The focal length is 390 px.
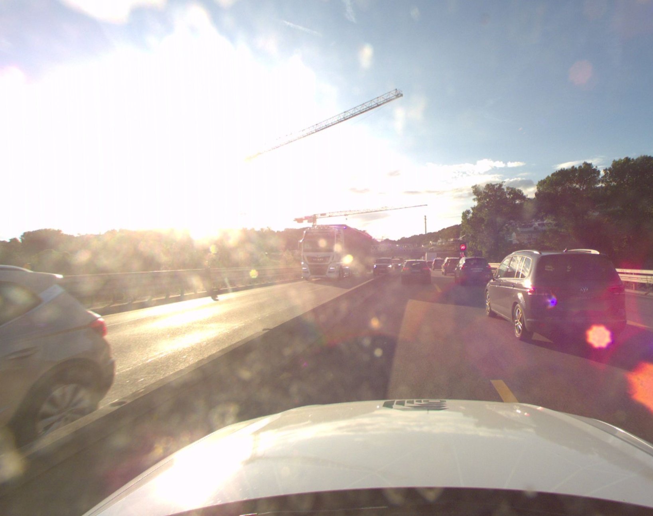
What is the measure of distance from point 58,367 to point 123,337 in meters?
0.71

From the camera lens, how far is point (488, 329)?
7.37 meters

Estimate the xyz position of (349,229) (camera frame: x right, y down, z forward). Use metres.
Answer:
(2.09, -2.22, 30.61)

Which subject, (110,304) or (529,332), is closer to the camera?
(110,304)

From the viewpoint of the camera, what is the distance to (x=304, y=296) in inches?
629

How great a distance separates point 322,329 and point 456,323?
3020 millimetres

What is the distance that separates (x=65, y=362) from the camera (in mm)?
3565

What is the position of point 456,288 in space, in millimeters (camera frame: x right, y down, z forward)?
(6425, 1473, 18023)

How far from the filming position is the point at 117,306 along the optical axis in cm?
425

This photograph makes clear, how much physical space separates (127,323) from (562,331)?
547 cm

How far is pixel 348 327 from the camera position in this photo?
28.0 feet

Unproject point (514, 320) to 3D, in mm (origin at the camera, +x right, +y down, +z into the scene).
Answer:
(3545, 1177, 6709)

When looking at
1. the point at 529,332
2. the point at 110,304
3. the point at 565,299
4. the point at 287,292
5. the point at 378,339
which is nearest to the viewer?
the point at 110,304

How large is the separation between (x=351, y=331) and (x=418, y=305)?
14.7ft

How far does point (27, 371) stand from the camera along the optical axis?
322 centimetres

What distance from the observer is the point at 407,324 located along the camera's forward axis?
27.5 feet

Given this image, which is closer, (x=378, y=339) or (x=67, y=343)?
(x=67, y=343)

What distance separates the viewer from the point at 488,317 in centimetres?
874

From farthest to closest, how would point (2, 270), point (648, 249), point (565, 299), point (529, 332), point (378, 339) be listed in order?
1. point (648, 249)
2. point (378, 339)
3. point (529, 332)
4. point (565, 299)
5. point (2, 270)

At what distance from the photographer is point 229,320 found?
10277mm

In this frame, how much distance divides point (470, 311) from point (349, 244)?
21.2m

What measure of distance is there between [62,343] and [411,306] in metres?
9.31

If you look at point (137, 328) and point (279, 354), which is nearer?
point (137, 328)
